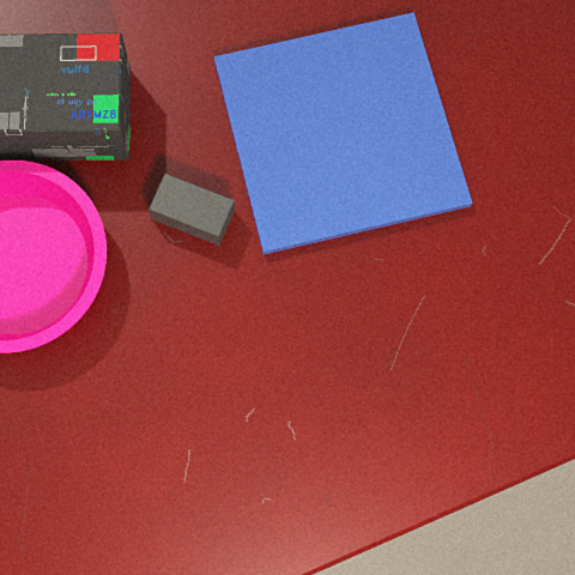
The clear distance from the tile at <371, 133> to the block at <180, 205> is 0.007 m.
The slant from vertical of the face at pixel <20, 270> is 90°.
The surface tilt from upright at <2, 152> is 0°.
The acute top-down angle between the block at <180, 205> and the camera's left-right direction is 21°.
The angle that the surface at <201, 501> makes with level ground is 0°.
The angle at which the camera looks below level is 77°.
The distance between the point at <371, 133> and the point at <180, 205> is 0.088 m.
